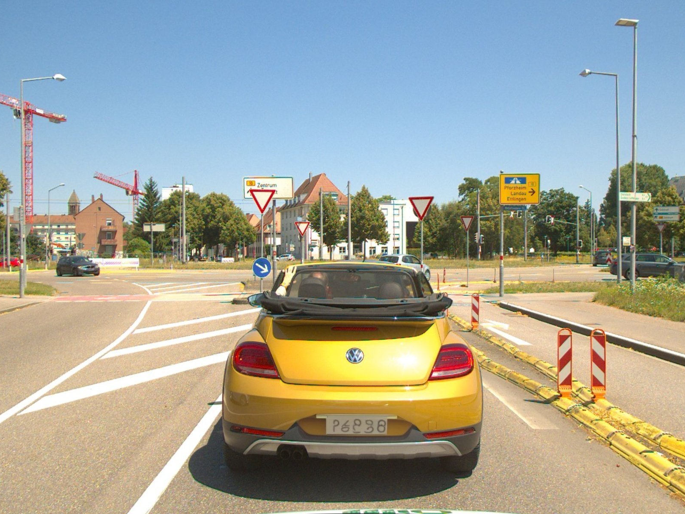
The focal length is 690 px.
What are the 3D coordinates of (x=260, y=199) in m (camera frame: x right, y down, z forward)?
(-2.53, -1.69, 21.35)

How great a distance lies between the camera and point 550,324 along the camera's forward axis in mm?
15981

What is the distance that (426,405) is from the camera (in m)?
4.16

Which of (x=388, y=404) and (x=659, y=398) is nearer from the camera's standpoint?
(x=388, y=404)

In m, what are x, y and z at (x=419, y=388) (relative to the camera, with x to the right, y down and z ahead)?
(0.47, 0.76, 4.20)

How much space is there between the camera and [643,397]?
24.7ft

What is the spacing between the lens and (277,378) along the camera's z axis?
4.33 m

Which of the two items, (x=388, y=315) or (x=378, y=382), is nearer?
(x=378, y=382)

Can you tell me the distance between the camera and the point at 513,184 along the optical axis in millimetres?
25568

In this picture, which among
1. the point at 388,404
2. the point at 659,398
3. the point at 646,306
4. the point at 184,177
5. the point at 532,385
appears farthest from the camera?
the point at 184,177

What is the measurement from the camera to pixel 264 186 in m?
25.4

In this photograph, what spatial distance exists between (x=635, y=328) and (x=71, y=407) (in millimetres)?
10776

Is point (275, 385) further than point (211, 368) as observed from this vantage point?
No

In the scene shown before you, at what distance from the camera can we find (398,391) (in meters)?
4.28

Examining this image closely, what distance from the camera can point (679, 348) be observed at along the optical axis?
10743mm

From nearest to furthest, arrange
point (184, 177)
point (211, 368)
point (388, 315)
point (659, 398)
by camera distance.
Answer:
point (388, 315)
point (659, 398)
point (211, 368)
point (184, 177)

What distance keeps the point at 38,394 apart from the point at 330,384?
5025mm

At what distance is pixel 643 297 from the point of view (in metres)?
17.8

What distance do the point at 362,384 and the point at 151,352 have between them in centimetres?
762

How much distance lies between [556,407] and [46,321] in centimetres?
1445

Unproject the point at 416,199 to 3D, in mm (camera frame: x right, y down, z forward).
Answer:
(2311, -1713, 21561)

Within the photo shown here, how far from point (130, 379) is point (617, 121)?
29548 mm

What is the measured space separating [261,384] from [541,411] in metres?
3.76
